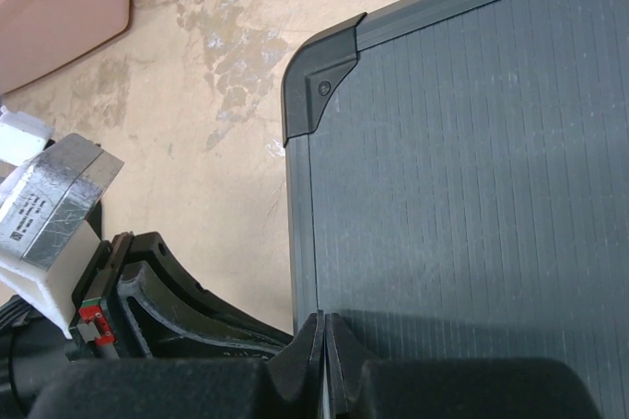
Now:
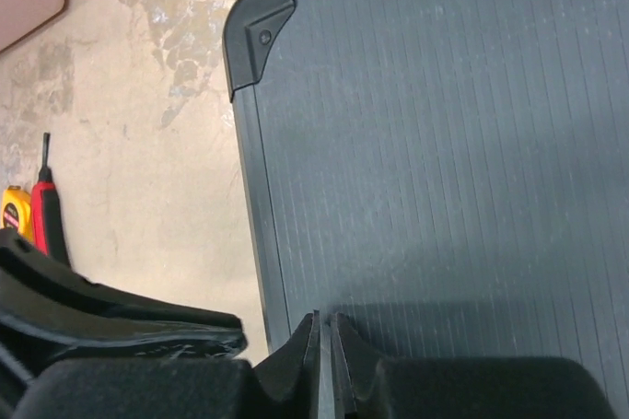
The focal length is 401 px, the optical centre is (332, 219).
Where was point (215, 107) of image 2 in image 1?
[260, 135]
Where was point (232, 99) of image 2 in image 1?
[285, 144]
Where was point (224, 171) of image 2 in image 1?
[262, 201]
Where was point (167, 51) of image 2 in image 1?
[218, 75]
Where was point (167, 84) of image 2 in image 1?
[215, 108]
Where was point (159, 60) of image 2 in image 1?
[210, 84]
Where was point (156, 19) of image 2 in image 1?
[211, 44]
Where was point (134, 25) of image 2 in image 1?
[190, 48]
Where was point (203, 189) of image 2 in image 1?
[241, 216]
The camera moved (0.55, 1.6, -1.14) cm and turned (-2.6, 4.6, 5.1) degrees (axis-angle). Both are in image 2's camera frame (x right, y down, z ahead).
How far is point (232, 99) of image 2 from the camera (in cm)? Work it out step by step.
In image 1: (285, 144)
Lens distortion: small
Without the rotation = (285, 144) rotated by (2.6, -4.6, -5.1) degrees = (244, 130)
Disparity in y = 130 - 99 = 31 px
Pixels from centre = 130 - 219 = -89 px
Depth = (focal length * move down - pixels from centre * move ahead) / disparity = (401 * 1.6 - (-89) * (-1.14)) / 31 = (641.6 - 101.46) / 31 = 540.14 / 31 = 17.4 cm
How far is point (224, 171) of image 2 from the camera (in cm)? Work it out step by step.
In image 1: (262, 201)
Lens distortion: small
Without the rotation = (262, 201) rotated by (2.6, -4.6, -5.1) degrees = (226, 190)
Disparity in y = 190 - 171 = 19 px
Pixels from centre = 190 - 219 = -29 px
Depth = (focal length * move down - pixels from centre * move ahead) / disparity = (401 * 1.6 - (-29) * (-1.14)) / 19 = (641.6 - 33.06) / 19 = 608.54 / 19 = 32.0 cm
